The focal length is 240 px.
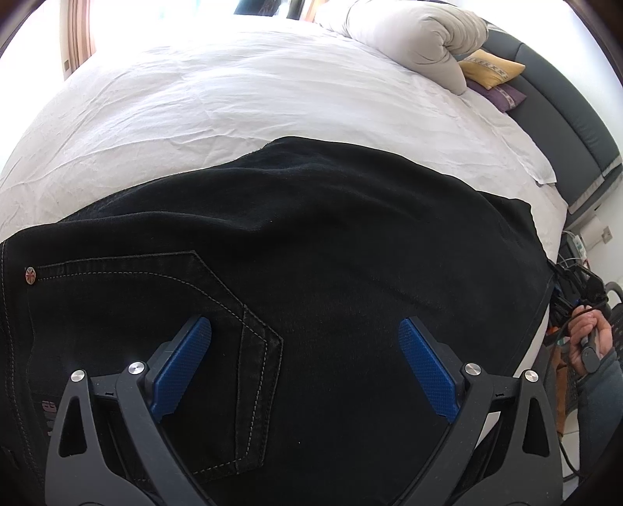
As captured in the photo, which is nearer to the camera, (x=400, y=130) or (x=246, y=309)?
(x=246, y=309)

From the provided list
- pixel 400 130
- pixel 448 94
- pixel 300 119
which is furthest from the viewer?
pixel 448 94

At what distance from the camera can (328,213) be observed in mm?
151

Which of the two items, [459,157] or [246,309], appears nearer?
[246,309]

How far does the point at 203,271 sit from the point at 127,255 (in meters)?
0.044

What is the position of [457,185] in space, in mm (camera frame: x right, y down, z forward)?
(171, -75, 226)

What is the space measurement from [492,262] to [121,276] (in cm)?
31.2

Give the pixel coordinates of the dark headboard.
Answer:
[564, 129]

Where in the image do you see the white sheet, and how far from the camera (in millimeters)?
(272, 97), 244 millimeters

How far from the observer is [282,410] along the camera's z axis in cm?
9.6

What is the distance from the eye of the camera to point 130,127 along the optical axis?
0.508 ft

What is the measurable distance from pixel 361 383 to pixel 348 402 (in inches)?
0.51

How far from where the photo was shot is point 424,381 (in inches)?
3.06

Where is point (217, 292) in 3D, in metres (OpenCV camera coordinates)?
(-0.045, 0.021, 0.114)

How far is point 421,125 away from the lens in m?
0.373

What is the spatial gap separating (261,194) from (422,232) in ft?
0.434

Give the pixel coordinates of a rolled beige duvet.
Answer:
[412,35]

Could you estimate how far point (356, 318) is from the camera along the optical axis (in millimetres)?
131

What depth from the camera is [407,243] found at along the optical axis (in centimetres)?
17.1

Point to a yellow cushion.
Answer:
[490,70]

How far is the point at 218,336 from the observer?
10.6 cm
